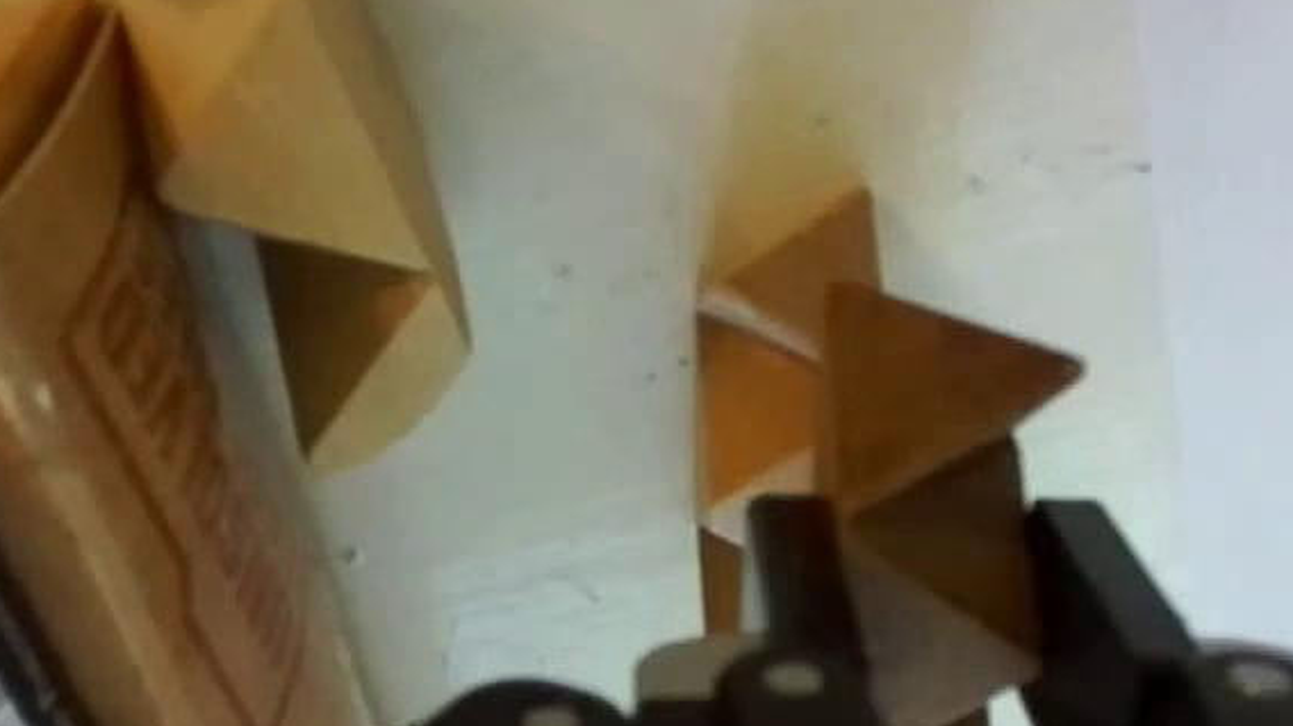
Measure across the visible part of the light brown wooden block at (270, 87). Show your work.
Real size ≈ 2.5 cm
Edge pixels: (160, 149), (375, 29)
Apparent size = √((375 − 160)² + (149 − 29)²) = 246 px
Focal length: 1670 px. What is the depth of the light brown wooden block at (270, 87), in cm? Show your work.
Distance = focal length × real size / apparent size = 1670 × 2.5 / 246 = 17.0 cm
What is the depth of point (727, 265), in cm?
20.0
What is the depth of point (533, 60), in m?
0.184
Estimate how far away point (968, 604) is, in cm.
16.1
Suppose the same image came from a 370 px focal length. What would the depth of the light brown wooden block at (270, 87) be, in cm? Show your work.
Distance = focal length × real size / apparent size = 370 × 2.5 / 246 = 3.8 cm
